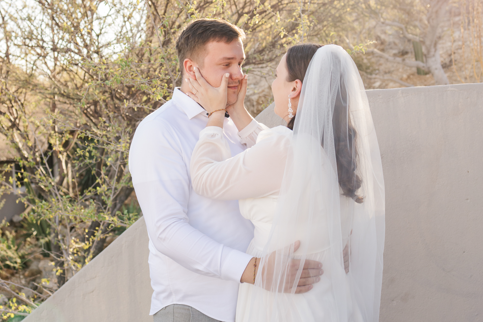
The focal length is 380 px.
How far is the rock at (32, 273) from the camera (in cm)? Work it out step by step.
Opposite edges: (24, 275), (41, 270)
Real span ≈ 31.5 cm
Span in the image = √((41 − 24)² + (275 − 270)²) = 18 px
Depth = focal length × real span / span in the image = 380 × 31.5 / 18 = 665.0 cm
